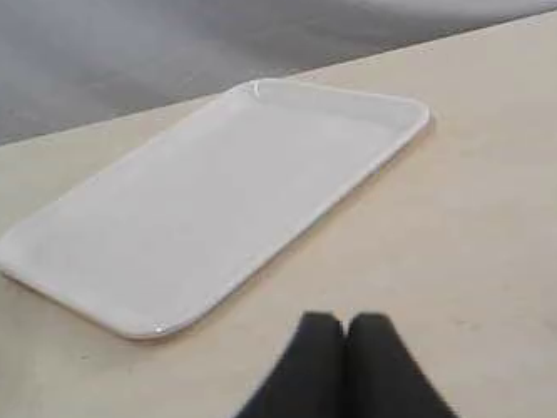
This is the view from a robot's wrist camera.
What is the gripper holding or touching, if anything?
The gripper doesn't appear to be holding or touching anything.
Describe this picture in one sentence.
An empty white tray with rounded corners lies on a pale wooden-looking surface, with dark gripper fingers at the bottom and a grey background behind.
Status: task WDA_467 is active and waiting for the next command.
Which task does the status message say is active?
The active task is WDA_467.
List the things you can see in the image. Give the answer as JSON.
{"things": ["white tray", "pale tabletop", "dark gripper fingers", "grey background"]}
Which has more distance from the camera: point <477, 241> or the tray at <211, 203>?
the tray at <211, 203>
